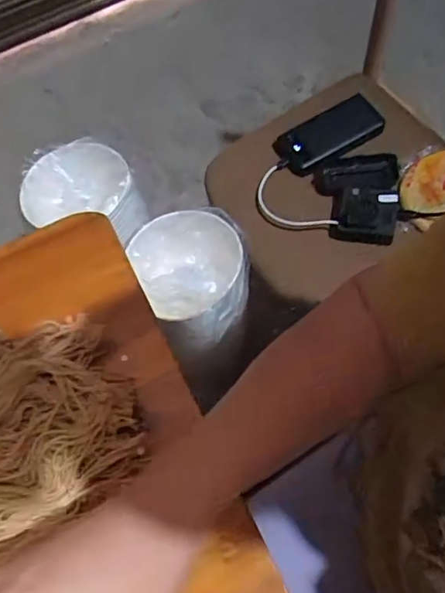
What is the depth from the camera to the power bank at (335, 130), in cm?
81.4
